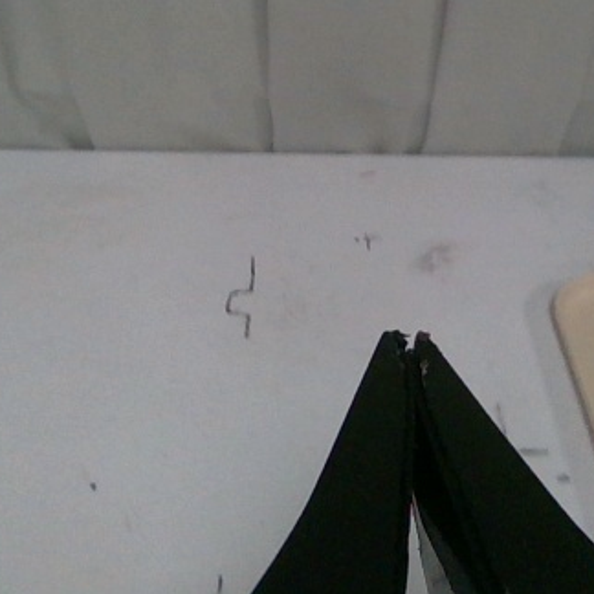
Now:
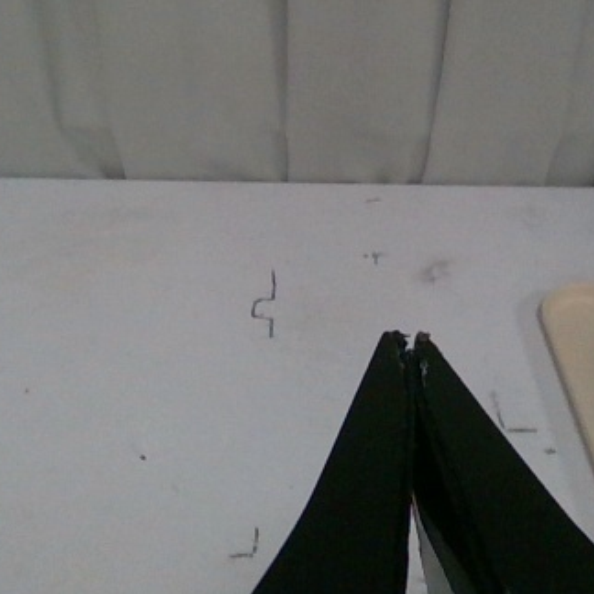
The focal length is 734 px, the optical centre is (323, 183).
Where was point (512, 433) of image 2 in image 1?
[519, 449]
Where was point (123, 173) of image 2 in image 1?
[90, 142]
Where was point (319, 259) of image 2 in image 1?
[305, 243]
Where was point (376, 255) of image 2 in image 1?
[369, 239]
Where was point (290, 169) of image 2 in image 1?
[275, 138]
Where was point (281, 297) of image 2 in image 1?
[260, 290]
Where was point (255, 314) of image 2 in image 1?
[230, 309]
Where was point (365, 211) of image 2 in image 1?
[358, 187]
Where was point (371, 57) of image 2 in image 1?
[363, 14]
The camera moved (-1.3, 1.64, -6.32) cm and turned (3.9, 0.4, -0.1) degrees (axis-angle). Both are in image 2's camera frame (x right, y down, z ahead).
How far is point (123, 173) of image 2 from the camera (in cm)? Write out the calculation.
In image 1: (90, 142)
Lens distortion: small
With the camera's turn undone = (90, 142) rotated by (-3.9, -0.4, 0.1) degrees = (85, 192)
Parallax in x = 85 - 123 = -38 px
Pixels from centre = 85 - 323 = -238 px
Depth = (focal length · move right - pixels from centre · move ahead) / parallax = (734 · (-1.3) - (-238) · (-6.32)) / (-38) = (-954.2 - 1504.16) / (-38) = -2458.36 / (-38) = 64.7 cm
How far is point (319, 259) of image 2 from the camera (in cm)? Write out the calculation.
In image 1: (305, 243)
Lens distortion: small
With the camera's turn undone = (305, 243) rotated by (-3.9, -0.4, 0.1) degrees = (300, 294)
Parallax in y = 294 - 259 = 35 px
Pixels from centre = 294 - 183 = 111 px
Depth = (focal length · move down - pixels from centre · move ahead) / parallax = (734 · 1.64 - 111 · (-6.32)) / 35 = (1203.76 - (-701.52)) / 35 = 1905.28 / 35 = 54.4 cm
